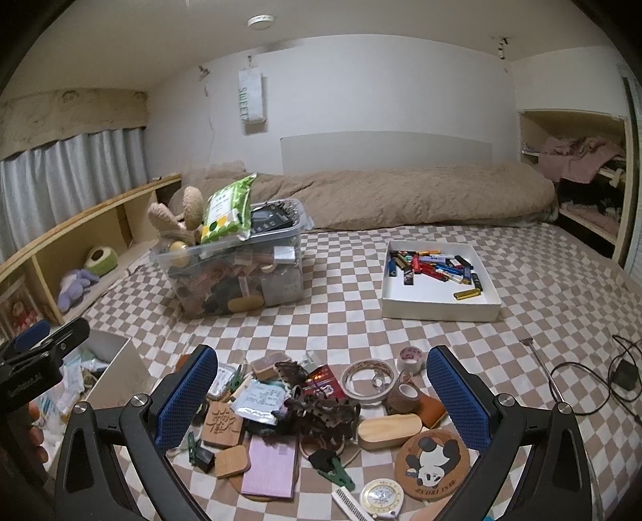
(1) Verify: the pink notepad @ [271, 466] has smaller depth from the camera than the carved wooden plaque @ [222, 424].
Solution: Yep
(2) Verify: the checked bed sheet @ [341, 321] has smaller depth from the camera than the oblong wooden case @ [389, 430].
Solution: Nope
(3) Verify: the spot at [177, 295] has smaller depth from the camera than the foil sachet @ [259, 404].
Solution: Nope
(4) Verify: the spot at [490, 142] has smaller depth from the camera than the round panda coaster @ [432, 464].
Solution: Nope
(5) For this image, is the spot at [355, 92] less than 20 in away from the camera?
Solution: Nope
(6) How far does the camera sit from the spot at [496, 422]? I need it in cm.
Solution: Approx. 5.5 cm
